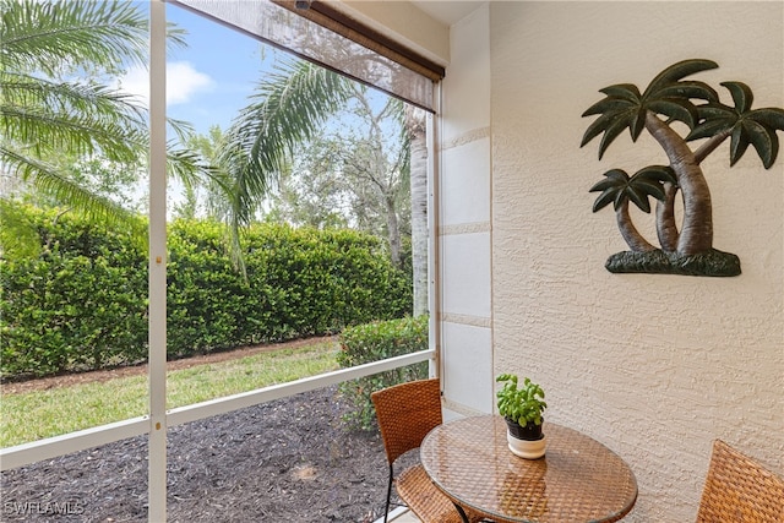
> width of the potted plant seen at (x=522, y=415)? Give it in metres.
0.17
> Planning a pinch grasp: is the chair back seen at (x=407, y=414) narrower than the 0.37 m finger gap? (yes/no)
No
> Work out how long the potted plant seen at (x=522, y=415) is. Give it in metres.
0.34
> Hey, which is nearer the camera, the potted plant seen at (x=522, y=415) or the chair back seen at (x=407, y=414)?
potted plant
